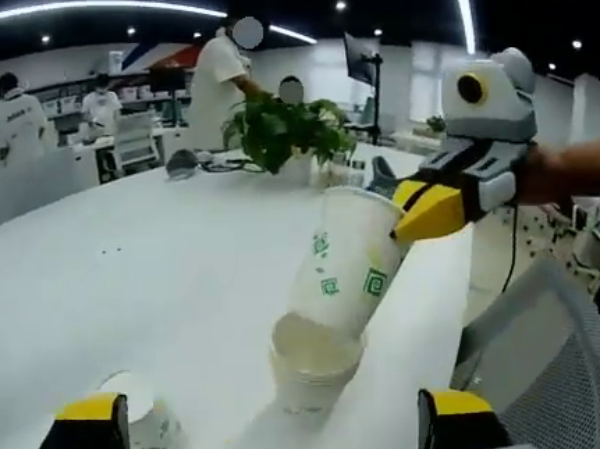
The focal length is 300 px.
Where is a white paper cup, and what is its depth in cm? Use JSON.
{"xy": [352, 257], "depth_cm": 16.6}
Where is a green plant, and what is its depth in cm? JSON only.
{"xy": [274, 129], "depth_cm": 73.7}
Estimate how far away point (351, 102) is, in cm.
496.7
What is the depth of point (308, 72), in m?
5.173
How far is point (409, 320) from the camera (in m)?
0.377
